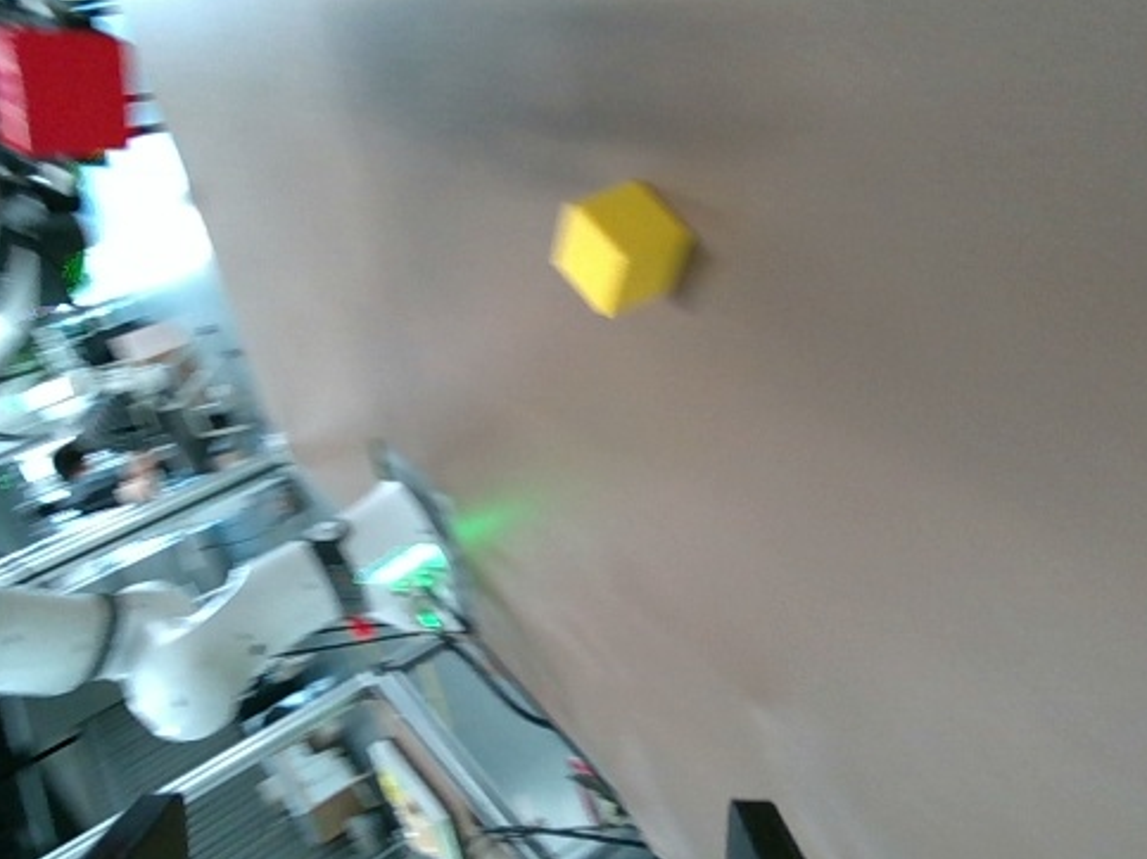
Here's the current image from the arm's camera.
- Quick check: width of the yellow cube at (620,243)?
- 0.07 m
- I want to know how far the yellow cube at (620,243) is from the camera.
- 0.50 m
